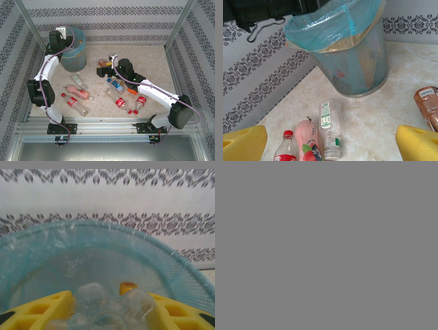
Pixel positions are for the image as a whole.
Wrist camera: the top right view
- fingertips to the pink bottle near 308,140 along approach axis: 18.0 cm
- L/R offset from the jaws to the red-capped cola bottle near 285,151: 12.7 cm to the left
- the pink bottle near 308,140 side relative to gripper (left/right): Left
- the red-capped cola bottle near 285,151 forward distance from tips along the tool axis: 17.9 cm
